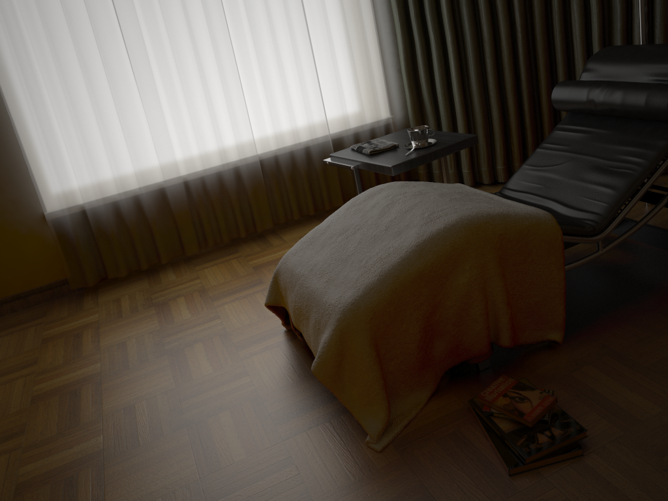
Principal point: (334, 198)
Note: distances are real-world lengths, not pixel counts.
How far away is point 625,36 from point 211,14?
2.16 m

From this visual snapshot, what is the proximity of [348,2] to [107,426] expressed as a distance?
2.53m

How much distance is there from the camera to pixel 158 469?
1713mm

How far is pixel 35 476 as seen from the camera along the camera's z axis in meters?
1.79

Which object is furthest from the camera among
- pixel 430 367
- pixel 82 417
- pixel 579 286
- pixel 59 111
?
pixel 59 111

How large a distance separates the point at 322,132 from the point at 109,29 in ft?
4.20

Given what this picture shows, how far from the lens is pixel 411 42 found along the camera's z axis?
3.45 metres

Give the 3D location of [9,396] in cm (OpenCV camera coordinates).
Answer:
(-128, 78, 228)

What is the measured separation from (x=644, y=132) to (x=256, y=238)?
6.98 feet

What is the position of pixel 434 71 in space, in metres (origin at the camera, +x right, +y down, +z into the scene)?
(0.59, -0.75, 3.40)

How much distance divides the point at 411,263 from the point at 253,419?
0.73m

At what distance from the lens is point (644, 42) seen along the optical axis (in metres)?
2.55

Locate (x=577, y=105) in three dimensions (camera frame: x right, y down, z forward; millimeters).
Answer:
(991, -379, 2343)

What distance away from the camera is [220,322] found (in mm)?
2514

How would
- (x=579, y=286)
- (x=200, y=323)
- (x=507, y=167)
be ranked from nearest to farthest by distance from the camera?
(x=579, y=286)
(x=200, y=323)
(x=507, y=167)

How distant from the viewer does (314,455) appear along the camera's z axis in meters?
1.64

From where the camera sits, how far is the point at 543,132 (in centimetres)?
337

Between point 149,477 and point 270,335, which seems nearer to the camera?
point 149,477

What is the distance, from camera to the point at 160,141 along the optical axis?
3086 millimetres

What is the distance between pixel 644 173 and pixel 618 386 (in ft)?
2.48

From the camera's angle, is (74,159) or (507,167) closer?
(74,159)

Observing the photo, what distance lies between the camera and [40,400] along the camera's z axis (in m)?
2.20

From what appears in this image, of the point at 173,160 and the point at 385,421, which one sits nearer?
the point at 385,421
